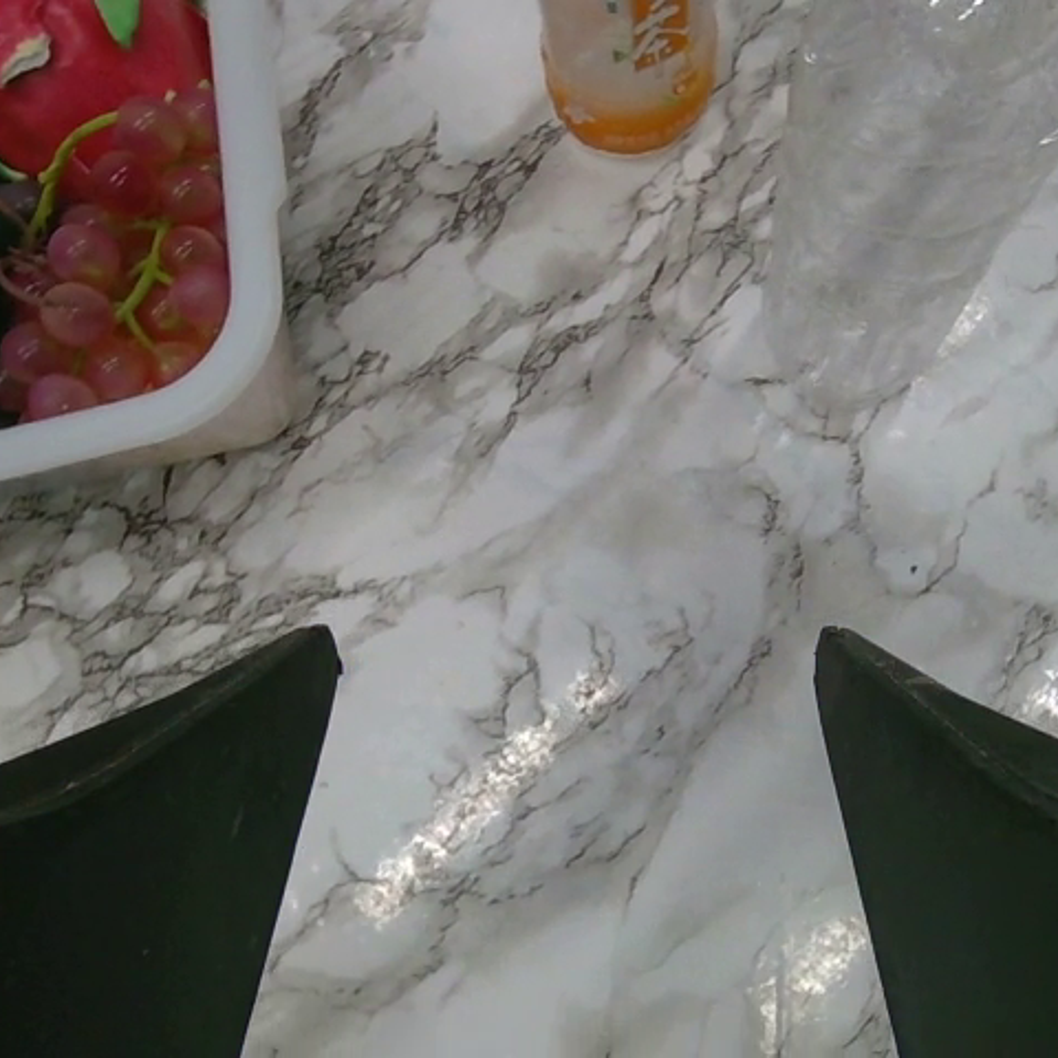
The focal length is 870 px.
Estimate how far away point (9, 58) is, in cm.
26.8
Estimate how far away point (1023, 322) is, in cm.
31.8
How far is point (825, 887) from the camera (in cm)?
28.1
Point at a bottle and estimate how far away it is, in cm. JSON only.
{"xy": [629, 65], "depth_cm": 29.1}
